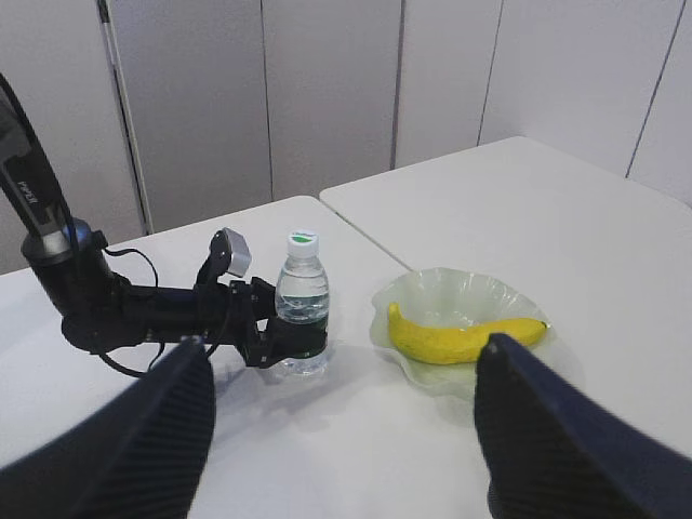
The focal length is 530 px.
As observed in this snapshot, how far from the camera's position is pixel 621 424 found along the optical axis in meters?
0.082

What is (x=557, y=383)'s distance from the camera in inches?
3.70

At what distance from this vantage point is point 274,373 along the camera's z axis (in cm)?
63.2

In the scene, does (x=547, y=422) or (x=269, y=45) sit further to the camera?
(x=269, y=45)

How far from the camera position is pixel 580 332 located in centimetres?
71.0

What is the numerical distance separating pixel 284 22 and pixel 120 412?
5.008 ft

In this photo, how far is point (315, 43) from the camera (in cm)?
152.7

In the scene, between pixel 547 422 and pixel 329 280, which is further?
pixel 329 280

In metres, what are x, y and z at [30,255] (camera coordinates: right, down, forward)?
(-0.284, 0.015, 0.479)

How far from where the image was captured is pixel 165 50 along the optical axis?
1.324 meters

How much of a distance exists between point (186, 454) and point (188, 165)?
147.7 cm

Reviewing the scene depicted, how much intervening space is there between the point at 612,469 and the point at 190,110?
58.46 inches

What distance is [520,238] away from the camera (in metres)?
0.907

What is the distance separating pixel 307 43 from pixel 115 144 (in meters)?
0.595

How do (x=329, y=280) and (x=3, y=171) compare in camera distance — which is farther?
(x=329, y=280)

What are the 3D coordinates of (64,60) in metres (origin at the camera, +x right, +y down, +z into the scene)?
(-0.640, -0.403, 1.205)

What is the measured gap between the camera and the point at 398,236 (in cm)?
90.4

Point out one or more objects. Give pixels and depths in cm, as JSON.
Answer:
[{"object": "bottle", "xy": [303, 292], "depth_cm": 56.6}, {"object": "plate", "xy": [433, 292], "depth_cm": 71.5}, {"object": "banana", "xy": [461, 340], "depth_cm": 63.8}]
